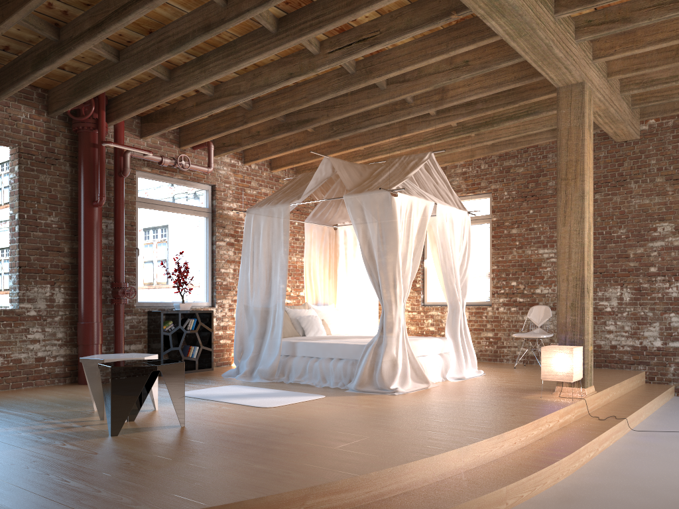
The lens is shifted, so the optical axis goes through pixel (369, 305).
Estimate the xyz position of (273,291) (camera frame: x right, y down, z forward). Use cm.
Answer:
(-115, -17, 706)

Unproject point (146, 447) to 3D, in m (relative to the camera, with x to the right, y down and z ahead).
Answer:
(-1.43, 0.92, 3.77)

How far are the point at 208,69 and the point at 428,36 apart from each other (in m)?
2.22

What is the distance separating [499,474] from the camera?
12.1ft

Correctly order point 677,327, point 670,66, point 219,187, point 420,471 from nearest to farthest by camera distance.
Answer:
point 420,471 → point 670,66 → point 677,327 → point 219,187

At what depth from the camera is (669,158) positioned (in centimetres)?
772

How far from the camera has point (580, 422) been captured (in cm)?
529

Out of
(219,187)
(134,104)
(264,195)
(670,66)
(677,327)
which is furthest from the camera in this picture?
(264,195)

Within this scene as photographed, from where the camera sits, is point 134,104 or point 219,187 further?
point 219,187

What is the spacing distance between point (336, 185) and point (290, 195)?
84 cm

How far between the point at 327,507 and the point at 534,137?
726 centimetres

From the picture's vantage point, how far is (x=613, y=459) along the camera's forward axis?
457 centimetres

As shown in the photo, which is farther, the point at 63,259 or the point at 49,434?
the point at 63,259

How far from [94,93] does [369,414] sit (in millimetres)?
4445

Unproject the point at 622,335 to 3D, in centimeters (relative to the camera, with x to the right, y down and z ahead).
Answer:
(351, 42, 806)

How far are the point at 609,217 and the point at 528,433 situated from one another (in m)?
4.81

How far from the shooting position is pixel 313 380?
21.7 ft

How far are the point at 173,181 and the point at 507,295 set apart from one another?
5.19 m

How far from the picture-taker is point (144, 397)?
462cm

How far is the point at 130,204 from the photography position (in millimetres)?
7507

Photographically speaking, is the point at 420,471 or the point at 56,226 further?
the point at 56,226

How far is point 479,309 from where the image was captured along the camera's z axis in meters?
9.32

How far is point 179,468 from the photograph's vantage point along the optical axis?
326 cm
